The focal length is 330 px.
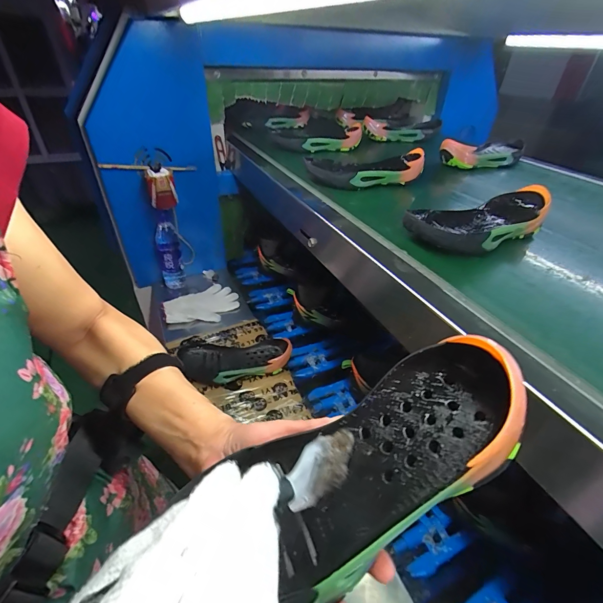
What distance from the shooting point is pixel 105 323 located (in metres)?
0.348

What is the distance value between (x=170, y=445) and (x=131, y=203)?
758 mm

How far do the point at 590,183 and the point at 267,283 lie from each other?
0.839m

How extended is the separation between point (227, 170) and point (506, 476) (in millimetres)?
936

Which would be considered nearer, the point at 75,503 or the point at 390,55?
the point at 75,503

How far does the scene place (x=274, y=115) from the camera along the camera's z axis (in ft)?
3.334

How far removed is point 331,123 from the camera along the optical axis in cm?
121.6

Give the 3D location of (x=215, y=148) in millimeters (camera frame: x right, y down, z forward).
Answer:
(-240, -425, 922)

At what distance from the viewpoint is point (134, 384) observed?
32.3 centimetres

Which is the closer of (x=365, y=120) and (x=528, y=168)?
(x=528, y=168)

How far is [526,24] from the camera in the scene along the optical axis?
73.8 centimetres

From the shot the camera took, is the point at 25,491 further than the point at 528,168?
No

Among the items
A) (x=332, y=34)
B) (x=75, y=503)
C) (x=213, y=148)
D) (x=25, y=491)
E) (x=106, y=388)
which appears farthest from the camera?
(x=213, y=148)

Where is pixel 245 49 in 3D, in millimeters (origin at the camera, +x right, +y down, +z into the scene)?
(-130, -579, 760)

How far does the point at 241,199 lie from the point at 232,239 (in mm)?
187

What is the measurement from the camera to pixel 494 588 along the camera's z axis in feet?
1.630

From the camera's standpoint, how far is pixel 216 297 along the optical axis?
0.948 meters

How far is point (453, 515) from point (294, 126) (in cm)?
109.9

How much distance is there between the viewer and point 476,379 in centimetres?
22.4

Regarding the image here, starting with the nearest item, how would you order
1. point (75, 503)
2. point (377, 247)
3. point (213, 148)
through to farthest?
1. point (75, 503)
2. point (377, 247)
3. point (213, 148)

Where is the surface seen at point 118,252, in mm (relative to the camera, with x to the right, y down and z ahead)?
(-525, -141, 949)

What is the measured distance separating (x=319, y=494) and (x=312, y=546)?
0.097 ft

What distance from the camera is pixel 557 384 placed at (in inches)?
10.98
